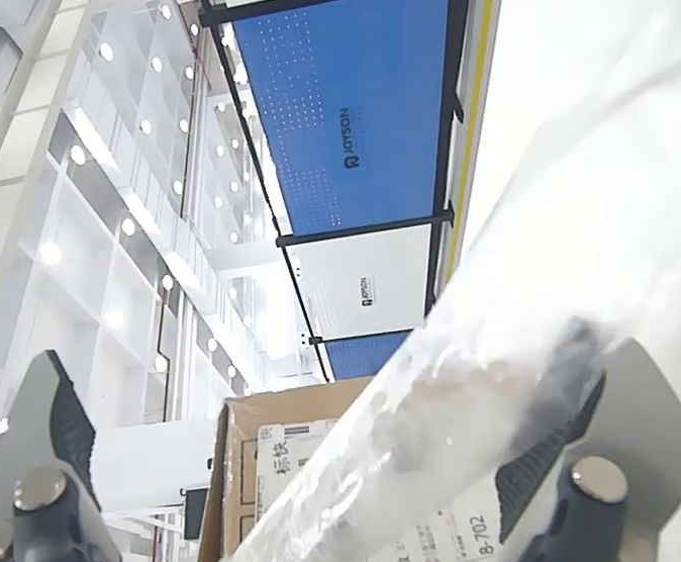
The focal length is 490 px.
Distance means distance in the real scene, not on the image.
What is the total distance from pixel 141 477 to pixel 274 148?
303.6cm

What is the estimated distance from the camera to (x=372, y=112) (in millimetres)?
2200

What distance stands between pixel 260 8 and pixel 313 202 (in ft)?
3.088

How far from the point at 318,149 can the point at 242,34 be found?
59.6 cm

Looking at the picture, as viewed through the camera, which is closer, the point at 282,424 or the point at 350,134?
the point at 282,424

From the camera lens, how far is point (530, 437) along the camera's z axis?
3.70 inches

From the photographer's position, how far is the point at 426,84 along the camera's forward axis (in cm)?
214.5

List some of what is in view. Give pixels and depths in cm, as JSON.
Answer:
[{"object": "box", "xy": [244, 425], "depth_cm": 24.5}]

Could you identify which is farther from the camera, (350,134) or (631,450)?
(350,134)

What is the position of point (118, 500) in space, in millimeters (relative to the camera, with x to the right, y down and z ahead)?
(-1780, 1786, 3810)

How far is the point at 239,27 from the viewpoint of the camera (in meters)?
1.865

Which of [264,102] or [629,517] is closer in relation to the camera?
[629,517]

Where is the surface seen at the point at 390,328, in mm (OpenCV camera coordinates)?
(324, 354, 3303)

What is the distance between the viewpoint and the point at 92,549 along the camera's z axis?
0.072 metres

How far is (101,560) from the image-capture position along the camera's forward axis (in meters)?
0.072

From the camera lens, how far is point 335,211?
256.8 centimetres

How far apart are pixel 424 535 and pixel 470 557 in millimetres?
20

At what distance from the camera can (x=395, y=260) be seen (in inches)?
112.55
